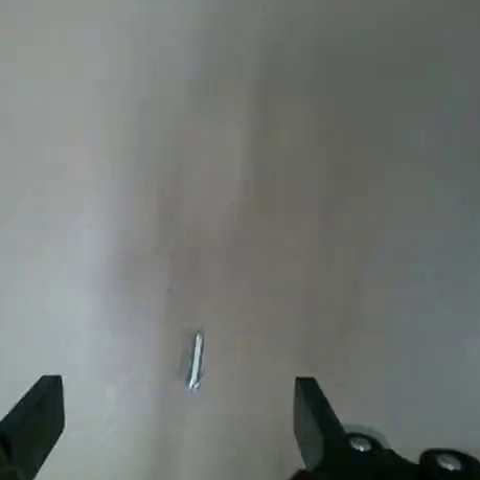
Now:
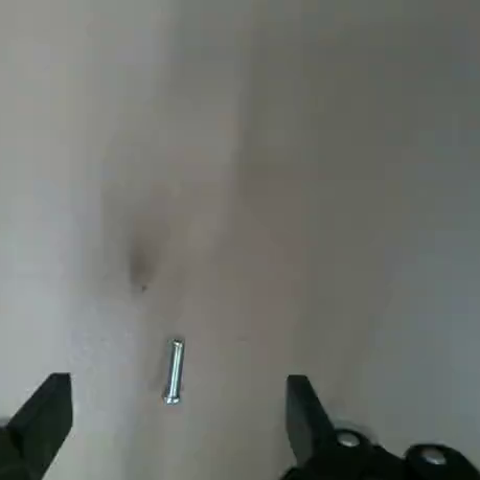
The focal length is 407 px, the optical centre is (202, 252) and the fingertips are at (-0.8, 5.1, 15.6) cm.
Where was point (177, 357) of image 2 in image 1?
[198, 347]
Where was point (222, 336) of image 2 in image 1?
[235, 329]
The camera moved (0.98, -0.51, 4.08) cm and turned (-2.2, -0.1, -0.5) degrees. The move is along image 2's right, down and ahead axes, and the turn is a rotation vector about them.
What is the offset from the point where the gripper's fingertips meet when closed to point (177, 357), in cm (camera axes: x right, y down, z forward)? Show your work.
Match in image 1: (198, 347)
Lens distortion: small
With the camera's turn undone = (198, 347) rotated by (2.2, 0.1, 0.5) degrees = (198, 331)
Shift in y = 331 - 357 = -26 px
Pixels from centre = 331 - 252 = 79 px
Depth = (focal length · move down - pixels from centre · move ahead) / shift = (407 · (-0.51) - 79 · 4.08) / (-26) = (-207.57 - 322.32) / (-26) = -529.89 / (-26) = 20.4 cm
Right of the camera = (x - centre x) · depth / focal length = (177 - 202) · 20.4 / 407 = -1.3 cm
Down from the camera = (y - centre y) · depth / focal length = (357 - 252) · 20.4 / 407 = 5.3 cm
Offset = (right, down, depth) - fingertips = (-1.3, 5.3, 20.4) - (-0.8, 5.1, 15.6) = (-0.5, 0.2, 4.8) cm
Would closing now pinch that exact spot? no
